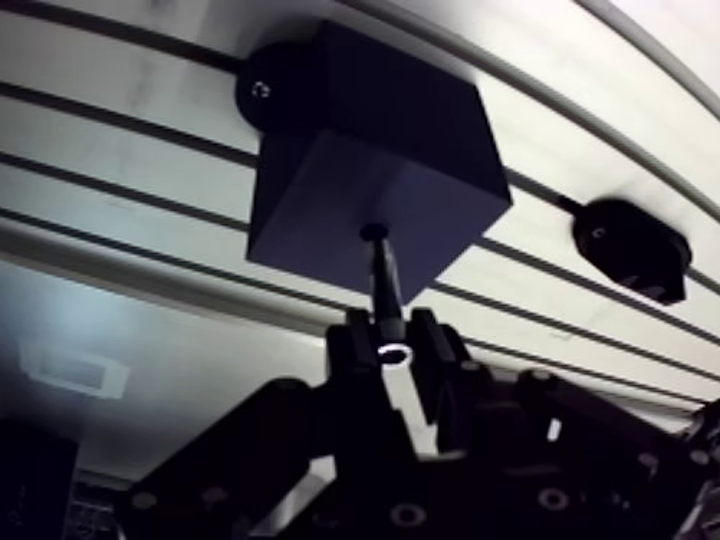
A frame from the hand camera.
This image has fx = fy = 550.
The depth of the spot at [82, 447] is 61.2 centimeters.
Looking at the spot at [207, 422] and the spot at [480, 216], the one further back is the spot at [207, 422].
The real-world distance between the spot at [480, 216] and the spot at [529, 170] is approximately 9.4 centimeters.
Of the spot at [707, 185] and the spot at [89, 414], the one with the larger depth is the spot at [89, 414].
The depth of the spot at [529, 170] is 27.2 centimeters.
